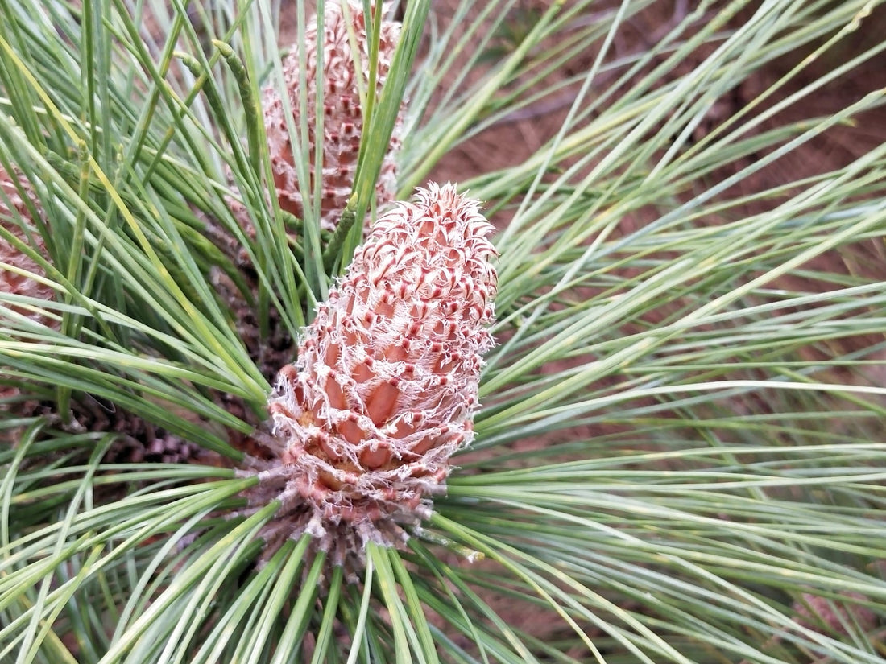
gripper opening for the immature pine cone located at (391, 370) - 2.8 centimeters
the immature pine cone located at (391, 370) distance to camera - 16.7 centimeters
